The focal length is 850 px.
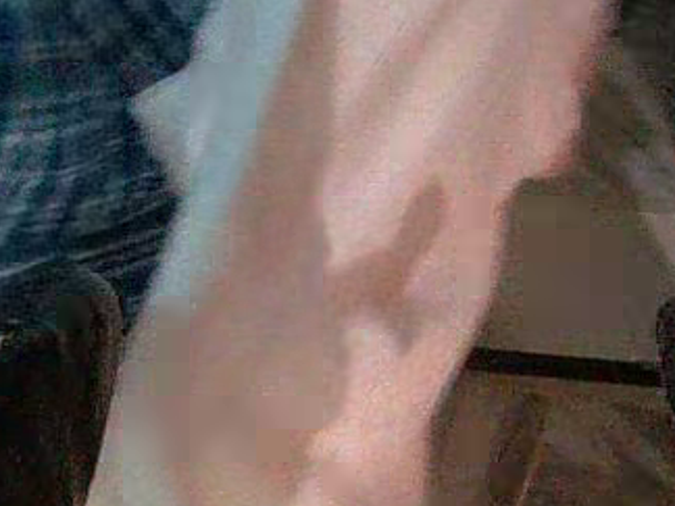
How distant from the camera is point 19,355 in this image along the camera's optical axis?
0.073 meters

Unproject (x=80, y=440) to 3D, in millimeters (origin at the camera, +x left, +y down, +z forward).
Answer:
(26, 19, 83)

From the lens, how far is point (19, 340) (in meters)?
0.074

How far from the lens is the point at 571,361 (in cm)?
84.7

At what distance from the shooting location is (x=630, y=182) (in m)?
1.013

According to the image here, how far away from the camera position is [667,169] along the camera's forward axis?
1025mm

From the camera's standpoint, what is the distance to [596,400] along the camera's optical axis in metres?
0.839

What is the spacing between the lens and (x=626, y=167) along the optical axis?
3.379ft

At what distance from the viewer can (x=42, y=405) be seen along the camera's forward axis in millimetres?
75

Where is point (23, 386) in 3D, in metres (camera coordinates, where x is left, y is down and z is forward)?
(0.027, 0.012, 0.072)

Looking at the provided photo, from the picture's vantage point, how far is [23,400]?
2.83 inches

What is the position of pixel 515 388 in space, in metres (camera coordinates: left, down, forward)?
(-0.180, 0.137, 0.851)
